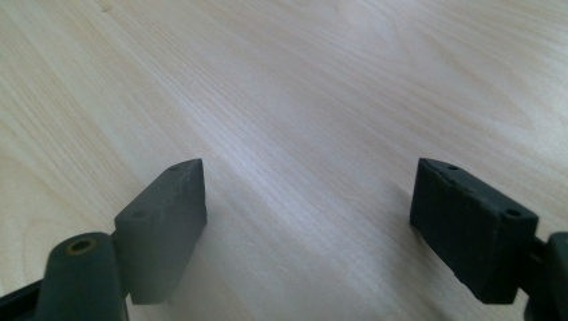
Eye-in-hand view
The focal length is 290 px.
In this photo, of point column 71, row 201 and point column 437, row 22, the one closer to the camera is point column 71, row 201.
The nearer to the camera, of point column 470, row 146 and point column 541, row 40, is point column 470, row 146.
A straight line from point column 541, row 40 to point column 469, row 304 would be 14.8 centimeters long.
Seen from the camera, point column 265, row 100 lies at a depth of 13.2 centimeters.
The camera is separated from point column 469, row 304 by 9.1 centimeters.
